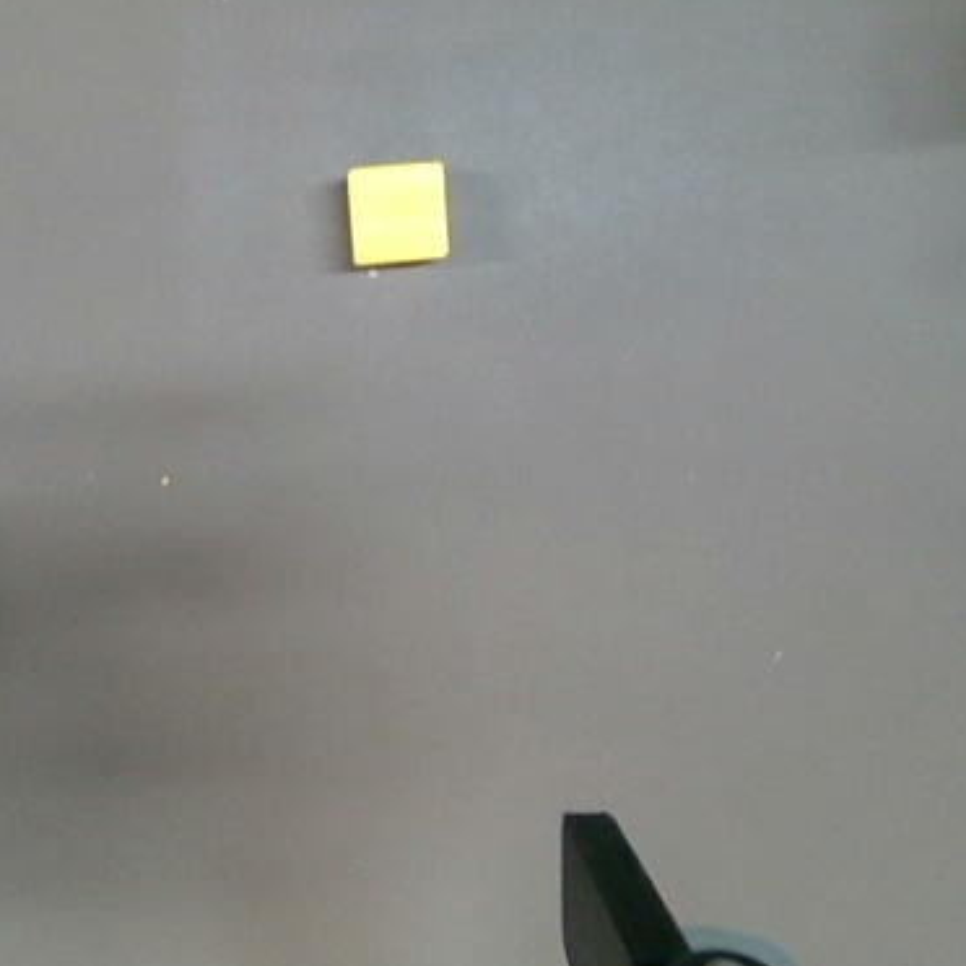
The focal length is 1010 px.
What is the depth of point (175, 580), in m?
0.61
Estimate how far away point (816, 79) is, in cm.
55.0
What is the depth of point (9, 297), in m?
0.58
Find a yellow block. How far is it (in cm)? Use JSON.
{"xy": [398, 203], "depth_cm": 52.4}
